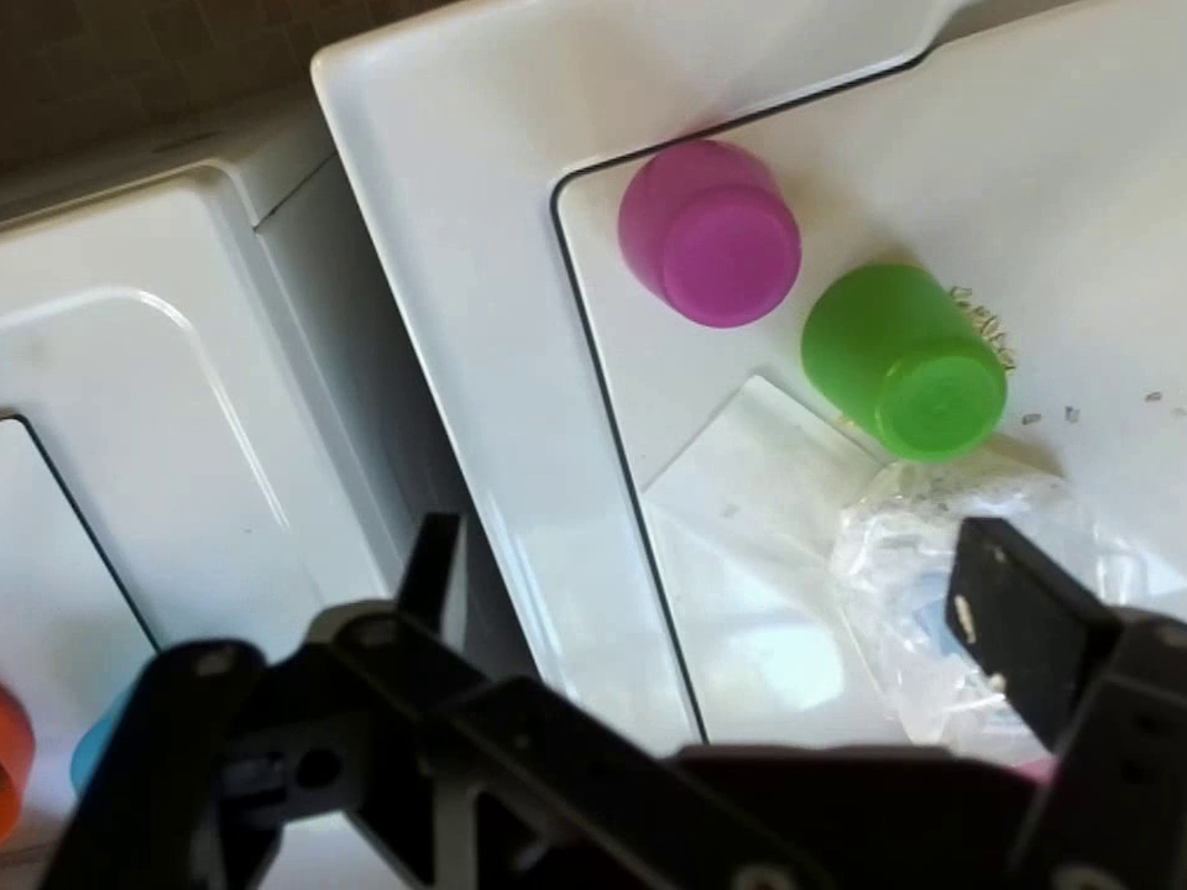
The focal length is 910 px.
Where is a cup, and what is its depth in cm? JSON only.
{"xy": [903, 366], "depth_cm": 37.5}
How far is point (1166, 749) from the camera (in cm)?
8.7
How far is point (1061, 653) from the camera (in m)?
0.13
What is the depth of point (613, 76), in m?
0.40
